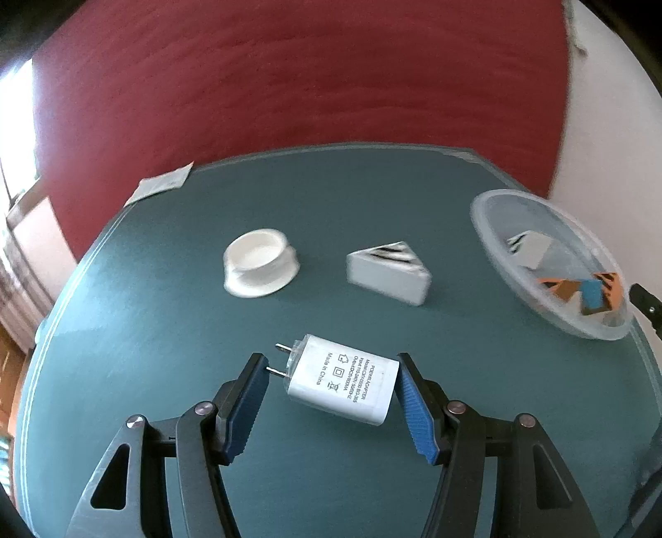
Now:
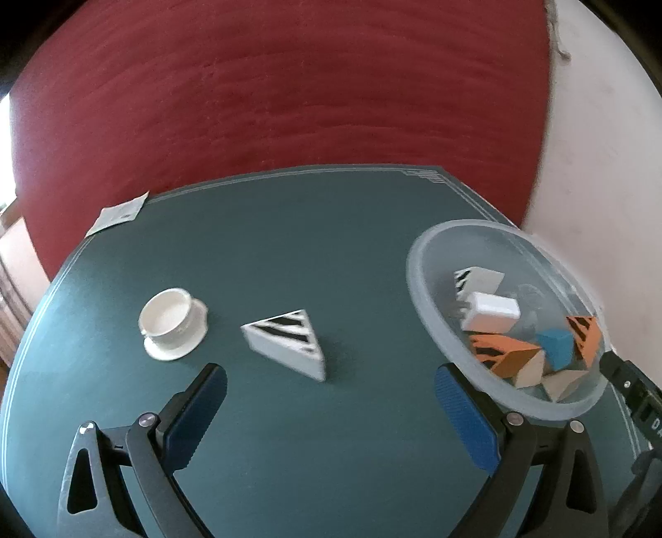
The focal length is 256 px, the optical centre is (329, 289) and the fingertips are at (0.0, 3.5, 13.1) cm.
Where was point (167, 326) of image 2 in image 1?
[259, 260]
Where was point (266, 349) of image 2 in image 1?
[367, 277]
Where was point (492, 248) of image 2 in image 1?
[531, 216]
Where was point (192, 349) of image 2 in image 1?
[285, 284]
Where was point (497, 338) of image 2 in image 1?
[548, 277]
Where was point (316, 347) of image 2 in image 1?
[423, 268]
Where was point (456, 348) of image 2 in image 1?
[526, 277]
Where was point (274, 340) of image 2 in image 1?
[383, 264]
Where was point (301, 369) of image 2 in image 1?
[399, 294]
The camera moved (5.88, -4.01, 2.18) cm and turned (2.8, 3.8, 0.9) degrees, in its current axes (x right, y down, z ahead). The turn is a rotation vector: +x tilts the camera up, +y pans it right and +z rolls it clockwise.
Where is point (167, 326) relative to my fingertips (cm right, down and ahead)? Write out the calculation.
Same point in image 1: (259, 260)
Lens distortion: too large to triangulate
Depth: about 17.4 cm
Right of the camera: about -13.0 cm
Down from the camera: about 3.0 cm
Offset = (right, down, depth) - fingertips = (-13.0, 3.0, 17.4) - (0.0, 3.5, 13.1) = (-13.0, -0.5, 4.3) cm
Would closing now pinch that exact spot? no
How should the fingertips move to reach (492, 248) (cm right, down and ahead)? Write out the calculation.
Same point in image 1: (531, 216)
Lens distortion: too large to triangulate
Depth: about 24.4 cm
Right of the camera: about 18.5 cm
Down from the camera: about -4.6 cm
Offset = (right, down, depth) - fingertips = (18.5, -4.6, 24.4) - (0.0, 3.5, 13.1) = (18.5, -8.1, 11.3) cm
Would closing now pinch that exact spot? no
